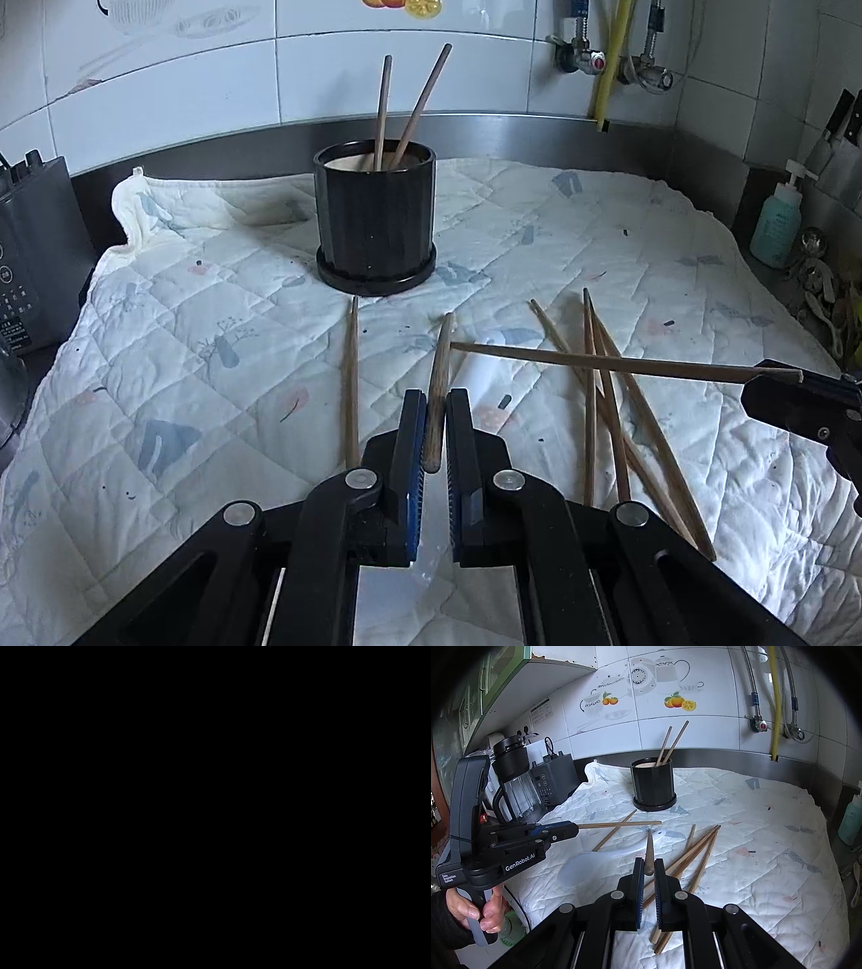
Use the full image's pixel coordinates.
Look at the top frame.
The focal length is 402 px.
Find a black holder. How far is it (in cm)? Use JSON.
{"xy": [376, 221], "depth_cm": 30.3}
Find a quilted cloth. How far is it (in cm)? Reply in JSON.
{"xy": [569, 234], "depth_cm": 43.9}
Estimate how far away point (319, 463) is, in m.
0.20
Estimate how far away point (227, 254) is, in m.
0.38
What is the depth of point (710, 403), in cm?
23.8
